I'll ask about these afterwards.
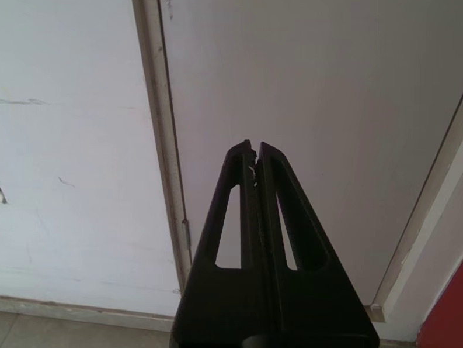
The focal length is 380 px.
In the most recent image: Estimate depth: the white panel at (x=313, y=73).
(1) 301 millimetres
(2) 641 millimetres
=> 2
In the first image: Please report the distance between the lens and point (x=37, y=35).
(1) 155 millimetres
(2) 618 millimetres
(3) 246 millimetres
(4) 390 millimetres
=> 2
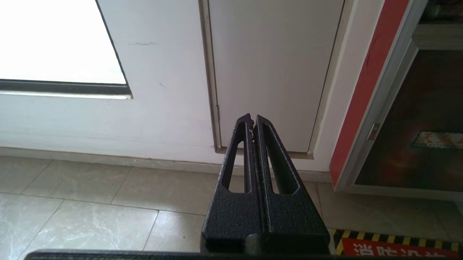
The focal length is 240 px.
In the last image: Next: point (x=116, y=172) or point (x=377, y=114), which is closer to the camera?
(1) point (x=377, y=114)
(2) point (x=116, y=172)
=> 1
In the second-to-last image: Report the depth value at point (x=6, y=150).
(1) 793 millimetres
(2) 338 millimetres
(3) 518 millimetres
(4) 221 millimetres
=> 1
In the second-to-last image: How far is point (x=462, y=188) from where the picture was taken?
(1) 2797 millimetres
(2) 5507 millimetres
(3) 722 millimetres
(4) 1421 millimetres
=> 3
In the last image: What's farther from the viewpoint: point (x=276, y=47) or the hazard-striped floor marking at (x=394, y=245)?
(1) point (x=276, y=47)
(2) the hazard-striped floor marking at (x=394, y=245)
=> 2
